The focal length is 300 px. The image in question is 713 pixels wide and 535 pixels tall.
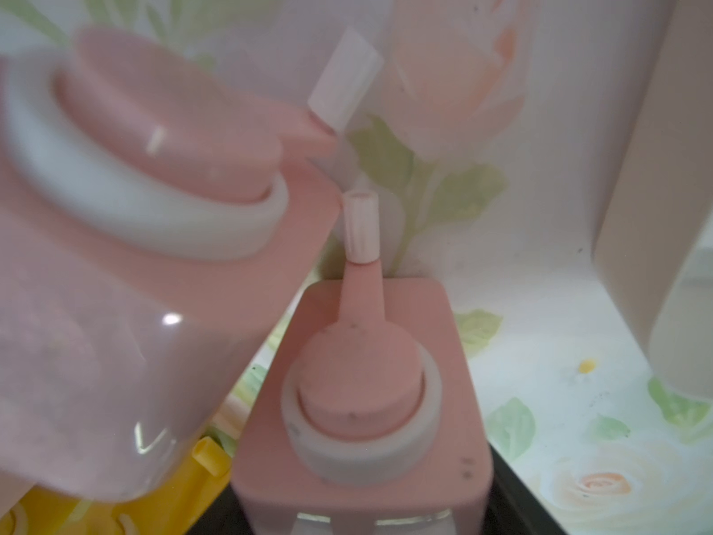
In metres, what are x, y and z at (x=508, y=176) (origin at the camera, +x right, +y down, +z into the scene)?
(0.050, -0.027, 0.095)

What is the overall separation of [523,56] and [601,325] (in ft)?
0.328

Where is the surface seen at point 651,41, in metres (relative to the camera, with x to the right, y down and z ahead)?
(0.076, -0.054, 0.074)

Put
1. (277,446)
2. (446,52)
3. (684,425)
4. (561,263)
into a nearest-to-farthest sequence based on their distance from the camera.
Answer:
1. (277,446)
2. (446,52)
3. (561,263)
4. (684,425)

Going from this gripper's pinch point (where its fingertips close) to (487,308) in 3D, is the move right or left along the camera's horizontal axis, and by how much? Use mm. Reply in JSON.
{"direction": "right", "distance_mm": 47}

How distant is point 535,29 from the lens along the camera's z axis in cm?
7.8

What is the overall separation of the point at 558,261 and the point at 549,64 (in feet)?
0.195

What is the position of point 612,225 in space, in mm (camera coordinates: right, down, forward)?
(82, -12, 91)

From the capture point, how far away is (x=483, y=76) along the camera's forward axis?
0.085 m

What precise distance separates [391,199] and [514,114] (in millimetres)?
44

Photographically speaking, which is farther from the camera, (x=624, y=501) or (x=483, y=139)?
(x=624, y=501)

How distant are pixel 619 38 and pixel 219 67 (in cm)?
11.0

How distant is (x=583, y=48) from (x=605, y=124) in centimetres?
2.1

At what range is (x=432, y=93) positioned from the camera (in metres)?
0.088

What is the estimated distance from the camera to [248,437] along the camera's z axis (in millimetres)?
64

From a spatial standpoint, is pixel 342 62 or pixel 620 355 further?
pixel 620 355

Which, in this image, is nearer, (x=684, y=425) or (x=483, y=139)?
(x=483, y=139)

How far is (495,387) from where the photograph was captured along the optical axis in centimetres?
14.0

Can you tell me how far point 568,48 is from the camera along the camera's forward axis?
7.9cm

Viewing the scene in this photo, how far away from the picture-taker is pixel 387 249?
0.372ft

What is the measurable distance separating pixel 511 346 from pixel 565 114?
86 millimetres

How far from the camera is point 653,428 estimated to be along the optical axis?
14.0 cm

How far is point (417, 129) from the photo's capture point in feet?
0.307

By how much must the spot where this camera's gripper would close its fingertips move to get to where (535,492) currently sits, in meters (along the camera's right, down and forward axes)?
(0.107, 0.078, 0.084)

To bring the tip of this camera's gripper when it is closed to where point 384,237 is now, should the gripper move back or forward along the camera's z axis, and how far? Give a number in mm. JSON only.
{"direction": "forward", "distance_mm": 18}

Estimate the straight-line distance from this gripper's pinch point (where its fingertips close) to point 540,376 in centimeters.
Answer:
9.0

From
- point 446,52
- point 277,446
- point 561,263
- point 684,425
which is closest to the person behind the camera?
point 277,446
